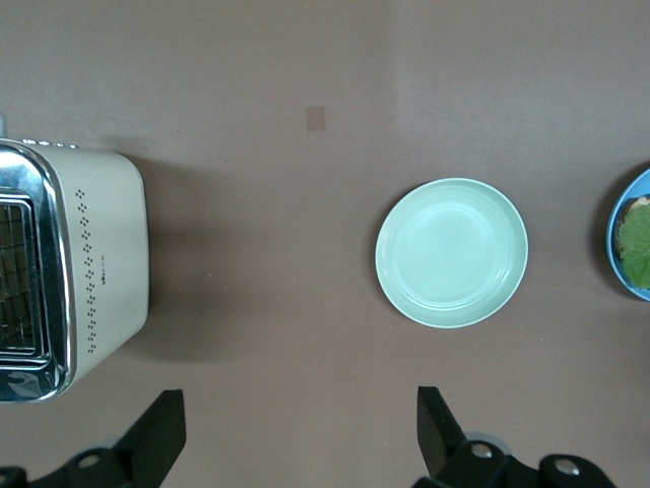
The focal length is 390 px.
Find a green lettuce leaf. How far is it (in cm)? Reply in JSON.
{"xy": [635, 228], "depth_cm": 50.5}
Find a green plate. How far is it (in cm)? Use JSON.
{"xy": [452, 243], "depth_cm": 52.2}
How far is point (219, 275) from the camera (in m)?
0.54
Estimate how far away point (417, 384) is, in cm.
56.7
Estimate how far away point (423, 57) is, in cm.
48.6
